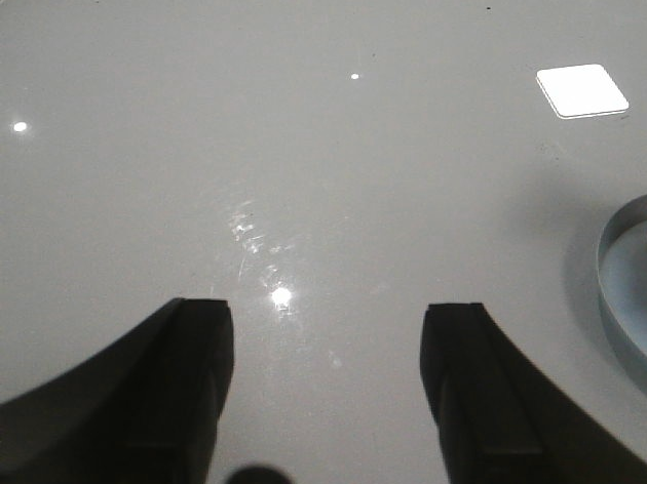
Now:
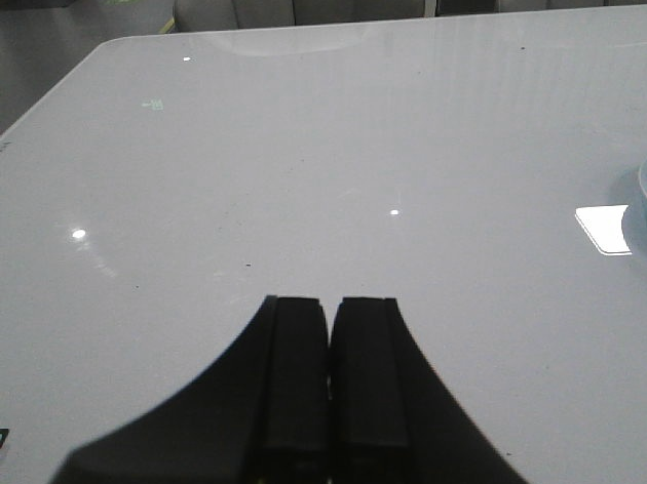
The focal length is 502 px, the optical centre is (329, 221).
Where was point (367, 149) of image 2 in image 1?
[321, 192]
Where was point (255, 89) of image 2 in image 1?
[191, 89]
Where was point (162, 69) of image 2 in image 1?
[78, 51]
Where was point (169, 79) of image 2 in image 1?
[89, 70]
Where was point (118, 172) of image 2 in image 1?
[50, 242]
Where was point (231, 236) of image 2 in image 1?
hidden
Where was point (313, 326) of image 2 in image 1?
on the gripper
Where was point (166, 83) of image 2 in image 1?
[86, 79]
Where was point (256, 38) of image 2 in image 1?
out of view
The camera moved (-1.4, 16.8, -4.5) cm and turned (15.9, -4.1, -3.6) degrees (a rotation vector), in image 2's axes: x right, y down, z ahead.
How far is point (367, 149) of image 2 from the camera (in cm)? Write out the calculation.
Same point in image 1: (321, 192)
Lens distortion: small
Without the rotation = (321, 192) rotated by (-15.9, 4.1, 3.6) degrees = (355, 334)
Shift in y = 334 - 149 = 185 px
Pixels from centre = 334 - 221 = 113 px
Depth = (focal length * move down - pixels from centre * move ahead) / shift = (502 * 16.8 - 113 * (-4.5)) / 185 = (8433.6 - (-508.5)) / 185 = 8942.1 / 185 = 48.3 cm
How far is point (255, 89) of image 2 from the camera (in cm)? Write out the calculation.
Same point in image 1: (191, 89)
Lens distortion: small
Without the rotation = (191, 89) rotated by (-15.9, 4.1, 3.6) degrees = (237, 225)
Shift in y = 225 - 89 = 136 px
Pixels from centre = 225 - 221 = 4 px
Depth = (focal length * move down - pixels from centre * move ahead) / shift = (502 * 16.8 - 4 * (-4.5)) / 136 = (8433.6 - (-18)) / 136 = 8451.6 / 136 = 62.1 cm
